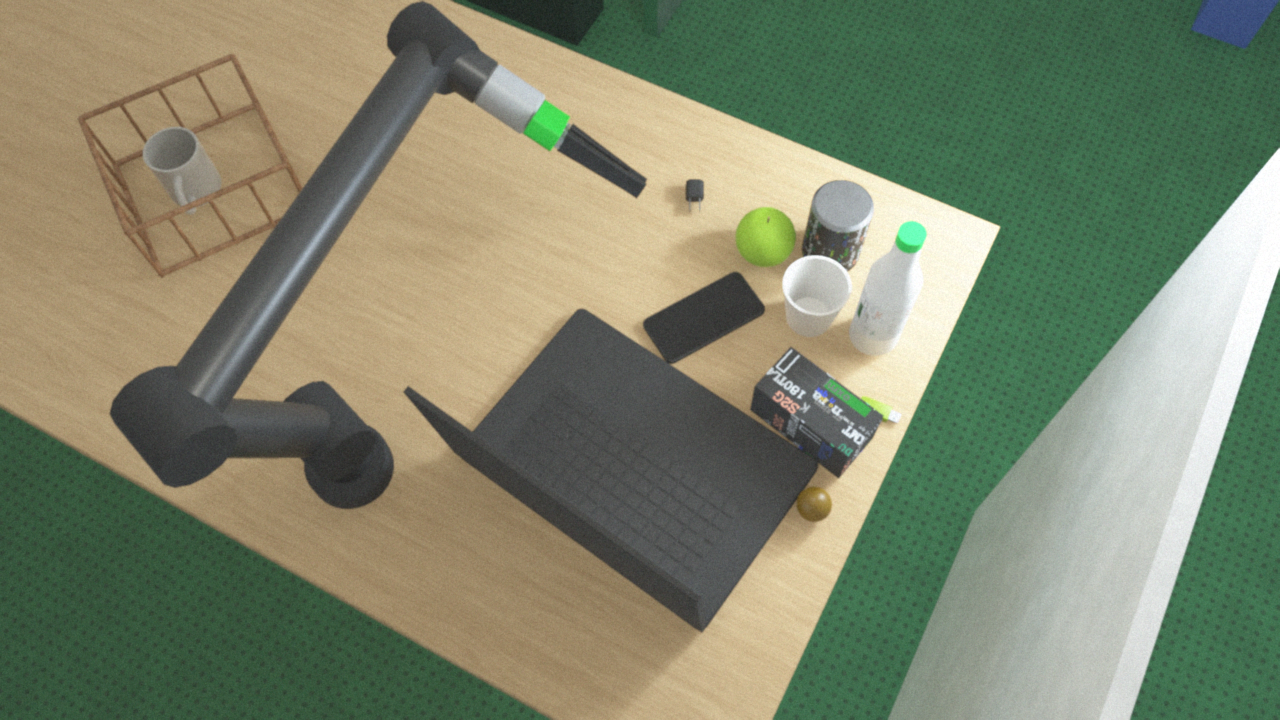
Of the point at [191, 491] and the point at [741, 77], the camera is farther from the point at [741, 77].
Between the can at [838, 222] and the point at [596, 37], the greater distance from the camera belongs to the point at [596, 37].
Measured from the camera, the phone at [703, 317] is 4.4 feet away.
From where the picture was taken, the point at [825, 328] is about 4.4 feet away.
